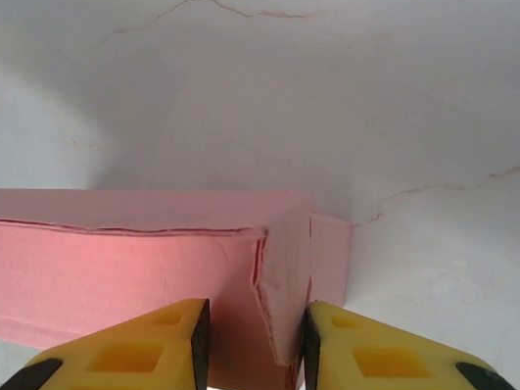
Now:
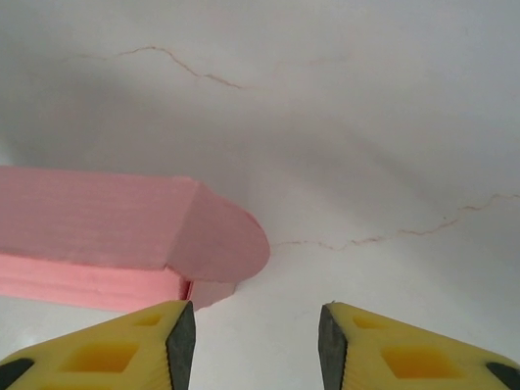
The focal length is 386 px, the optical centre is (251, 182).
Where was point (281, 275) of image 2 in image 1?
[402, 234]
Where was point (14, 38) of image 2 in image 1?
[50, 32]
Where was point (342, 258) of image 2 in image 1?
[480, 199]
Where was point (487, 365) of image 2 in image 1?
on the gripper
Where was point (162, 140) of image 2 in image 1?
[225, 102]
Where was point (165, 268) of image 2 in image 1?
moved
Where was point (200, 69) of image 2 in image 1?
[251, 7]
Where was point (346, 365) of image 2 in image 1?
on the gripper
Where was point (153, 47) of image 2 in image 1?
out of view
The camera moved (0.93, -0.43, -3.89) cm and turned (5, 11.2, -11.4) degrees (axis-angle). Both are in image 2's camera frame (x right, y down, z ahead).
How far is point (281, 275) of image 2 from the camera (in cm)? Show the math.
Same point in image 1: (402, 234)
Lens distortion: small
Corrected for the turn = (402, 234) rotated by (-5, -11.2, 11.4) degrees = (307, 286)
Shift in x = 307 − 281 = 26 px
Pixels from centre = 307 − 251 = 56 px
Depth = (focal length × move right − pixels from centre × move ahead) / shift = (386 × 0.93 − 56 × (-3.89)) / 26 = (358.98 − (-217.84)) / 26 = 576.82 / 26 = 22.2 cm
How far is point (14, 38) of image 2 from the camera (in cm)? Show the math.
Same point in image 1: (50, 32)
Lens distortion: small
Corrected for the turn = (50, 32) rotated by (-5, -11.2, 11.4) degrees = (-12, 7)
Shift in y = 7 − 38 = -31 px
Pixels from centre = 7 − 182 = -175 px
Depth = (focal length × move down − pixels from centre × move ahead) / shift = (386 × (-0.43) − (-175) × (-3.89)) / (-31) = (-165.98 − 680.75) / (-31) = -846.73 / (-31) = 27.3 cm
